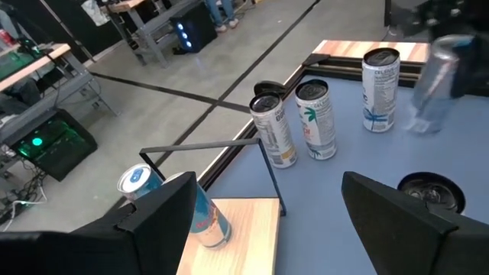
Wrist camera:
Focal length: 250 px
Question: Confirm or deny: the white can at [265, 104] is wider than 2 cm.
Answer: yes

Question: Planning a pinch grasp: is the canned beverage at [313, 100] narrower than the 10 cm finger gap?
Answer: yes

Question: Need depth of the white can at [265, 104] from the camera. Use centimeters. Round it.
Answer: 42 cm

